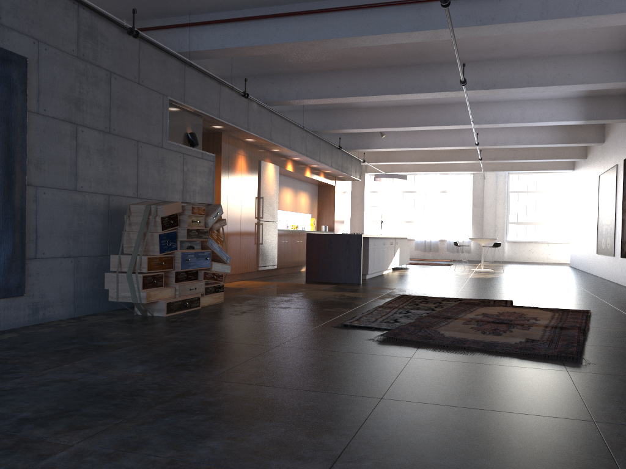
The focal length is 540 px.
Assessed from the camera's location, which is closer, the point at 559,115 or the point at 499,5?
the point at 499,5

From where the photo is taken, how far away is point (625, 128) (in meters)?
11.6

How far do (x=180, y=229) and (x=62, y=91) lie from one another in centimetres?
187

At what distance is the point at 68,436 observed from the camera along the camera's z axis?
7.85 feet

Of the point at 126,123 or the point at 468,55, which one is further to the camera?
the point at 468,55

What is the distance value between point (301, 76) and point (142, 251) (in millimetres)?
5644

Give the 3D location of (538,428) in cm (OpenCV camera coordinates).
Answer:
(98, 89, 263)

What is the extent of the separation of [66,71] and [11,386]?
3.61 m

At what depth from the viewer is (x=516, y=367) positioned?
389 cm

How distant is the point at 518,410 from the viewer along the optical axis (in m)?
2.90

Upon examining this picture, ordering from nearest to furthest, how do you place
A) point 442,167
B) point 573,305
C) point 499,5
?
point 499,5
point 573,305
point 442,167

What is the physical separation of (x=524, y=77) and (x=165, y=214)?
21.0 feet

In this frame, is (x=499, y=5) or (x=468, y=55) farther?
(x=468, y=55)

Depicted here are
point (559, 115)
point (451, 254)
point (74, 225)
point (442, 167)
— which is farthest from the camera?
point (451, 254)

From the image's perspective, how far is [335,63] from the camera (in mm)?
9586

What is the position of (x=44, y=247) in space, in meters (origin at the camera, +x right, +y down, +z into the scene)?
(-2.85, 0.01, 5.31)

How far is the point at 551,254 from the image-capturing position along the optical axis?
22462 mm

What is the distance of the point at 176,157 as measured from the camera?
742 centimetres

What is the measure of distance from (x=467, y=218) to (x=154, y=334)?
19.8m

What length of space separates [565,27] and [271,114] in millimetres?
5651

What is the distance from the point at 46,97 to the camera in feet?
17.3

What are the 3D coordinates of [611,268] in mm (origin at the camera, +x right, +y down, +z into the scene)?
(6443, 516, 12656)

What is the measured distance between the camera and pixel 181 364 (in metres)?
3.75
